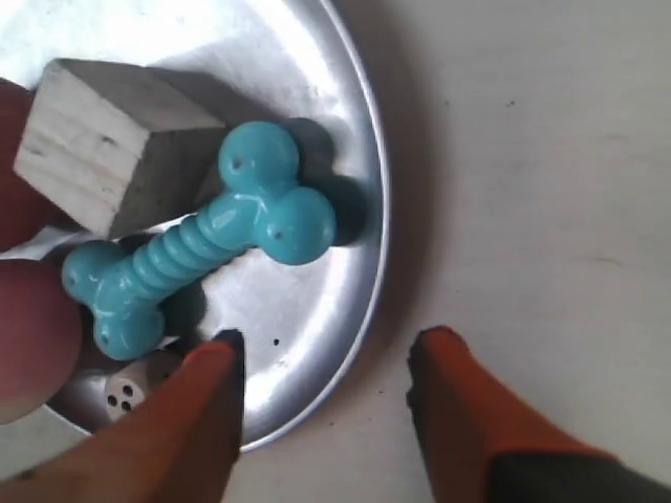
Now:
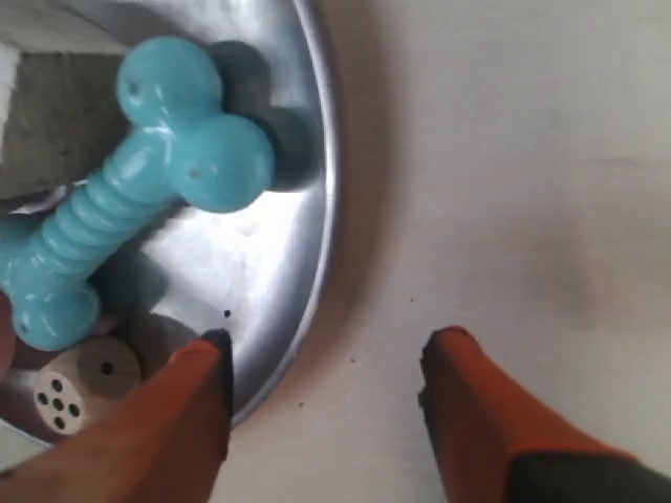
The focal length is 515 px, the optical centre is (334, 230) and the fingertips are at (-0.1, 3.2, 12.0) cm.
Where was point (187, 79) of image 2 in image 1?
[275, 157]
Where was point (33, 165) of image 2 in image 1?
[138, 213]
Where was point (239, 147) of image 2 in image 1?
[311, 213]
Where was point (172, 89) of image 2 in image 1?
[263, 165]
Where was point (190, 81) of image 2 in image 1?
[277, 159]
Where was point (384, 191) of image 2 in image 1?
[424, 242]
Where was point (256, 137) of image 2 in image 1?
[324, 205]
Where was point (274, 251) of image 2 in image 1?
[325, 294]
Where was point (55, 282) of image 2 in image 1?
[134, 304]
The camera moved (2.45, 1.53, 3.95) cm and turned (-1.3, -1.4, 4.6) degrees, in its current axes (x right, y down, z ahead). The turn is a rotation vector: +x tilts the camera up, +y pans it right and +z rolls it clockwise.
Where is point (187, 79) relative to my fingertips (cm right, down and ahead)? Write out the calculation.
Match in image 1: (275, 157)
Lens distortion: small
With the camera's turn undone = (275, 157) rotated by (1.3, 1.4, -4.6) degrees = (281, 150)
Disparity in x = 281 - 187 = 94 px
Pixels from centre = 281 - 334 = -53 px
Depth = (focal length * move right - pixels from centre * move ahead) / disparity = (515 * 2.45 - (-53) * 3.95) / 94 = (1261.75 - (-209.35)) / 94 = 1471.1 / 94 = 15.6 cm
Right of the camera = (x - centre x) * depth / focal length = (187 - 334) * 15.6 / 515 = -4.5 cm
Down from the camera = (y - centre y) * depth / focal length = (79 - 230) * 15.6 / 515 = -4.6 cm
From the fingertips = (right, down, depth) - fingertips = (-4.5, -4.6, 15.6) - (-0.1, 3.2, 12.0) = (-4.4, -7.8, 3.6) cm
Between the fingers? no
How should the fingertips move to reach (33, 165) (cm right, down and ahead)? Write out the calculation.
Match in image 1: (138, 213)
Lens distortion: small
With the camera's turn undone = (138, 213) rotated by (1.3, 1.4, -4.6) degrees = (151, 217)
Disparity in x = 151 - 33 = 118 px
Pixels from centre = 151 - 334 = -183 px
Depth = (focal length * move right - pixels from centre * move ahead) / disparity = (515 * 2.45 - (-183) * 3.95) / 118 = (1261.75 - (-722.85)) / 118 = 1984.6 / 118 = 16.8 cm
Right of the camera = (x - centre x) * depth / focal length = (33 - 334) * 16.8 / 515 = -9.8 cm
Down from the camera = (y - centre y) * depth / focal length = (165 - 230) * 16.8 / 515 = -2.1 cm
From the fingertips = (right, down, depth) - fingertips = (-9.8, -2.1, 16.8) - (-0.1, 3.2, 12.0) = (-9.7, -5.3, 4.8) cm
Between the fingers? no
